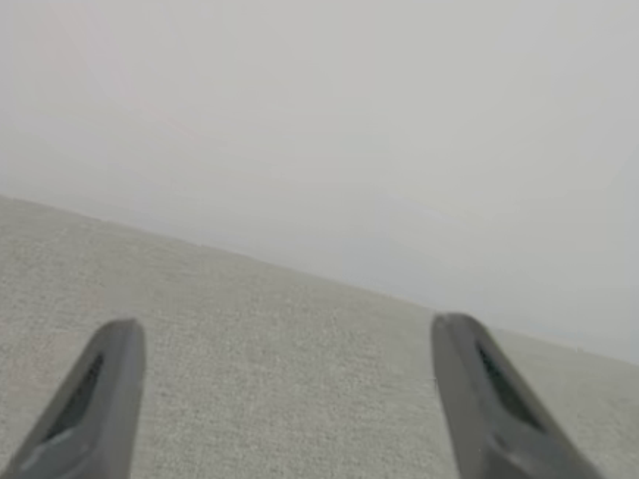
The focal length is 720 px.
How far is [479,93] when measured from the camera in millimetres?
622

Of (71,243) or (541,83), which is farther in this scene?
(541,83)

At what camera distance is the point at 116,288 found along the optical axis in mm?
403

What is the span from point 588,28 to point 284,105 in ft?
0.84

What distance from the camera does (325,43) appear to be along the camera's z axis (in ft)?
1.97

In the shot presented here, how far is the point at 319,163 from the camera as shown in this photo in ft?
2.10

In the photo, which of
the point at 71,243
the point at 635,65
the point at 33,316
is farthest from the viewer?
the point at 635,65

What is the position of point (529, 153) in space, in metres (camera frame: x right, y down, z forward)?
(0.186, -0.075, 0.646)

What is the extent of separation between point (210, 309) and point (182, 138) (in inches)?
10.18

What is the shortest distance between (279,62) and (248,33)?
34 mm

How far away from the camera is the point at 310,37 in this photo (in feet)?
1.96

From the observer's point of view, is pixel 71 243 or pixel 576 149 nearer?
pixel 71 243

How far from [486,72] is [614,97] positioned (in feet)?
0.38

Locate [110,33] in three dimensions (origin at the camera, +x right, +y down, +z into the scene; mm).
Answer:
(-169, -167, 589)

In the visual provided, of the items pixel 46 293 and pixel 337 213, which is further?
pixel 337 213

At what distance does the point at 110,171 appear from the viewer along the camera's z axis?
63.6cm

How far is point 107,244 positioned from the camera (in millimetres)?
460

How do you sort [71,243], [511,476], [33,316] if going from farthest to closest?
[71,243] > [33,316] > [511,476]

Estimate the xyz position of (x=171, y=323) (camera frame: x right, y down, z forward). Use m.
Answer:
(-0.079, 0.046, 0.381)

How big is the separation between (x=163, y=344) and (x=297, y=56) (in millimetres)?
321

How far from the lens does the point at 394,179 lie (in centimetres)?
65.0

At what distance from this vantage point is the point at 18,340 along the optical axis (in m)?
0.34

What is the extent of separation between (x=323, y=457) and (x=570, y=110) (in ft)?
1.42
